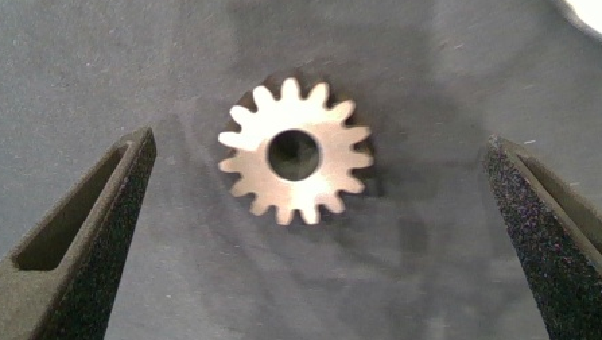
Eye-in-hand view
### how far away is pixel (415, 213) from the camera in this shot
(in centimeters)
I'd estimate 15.3 centimeters.

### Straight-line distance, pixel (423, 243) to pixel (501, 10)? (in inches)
My estimate is 3.1 inches.

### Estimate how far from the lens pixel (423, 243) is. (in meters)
That's 0.157 meters.

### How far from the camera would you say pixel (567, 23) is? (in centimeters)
13.1 centimeters or so.

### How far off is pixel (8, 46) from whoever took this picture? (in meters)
Its depth is about 0.136 meters.

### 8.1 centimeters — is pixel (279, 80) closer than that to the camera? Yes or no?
No.

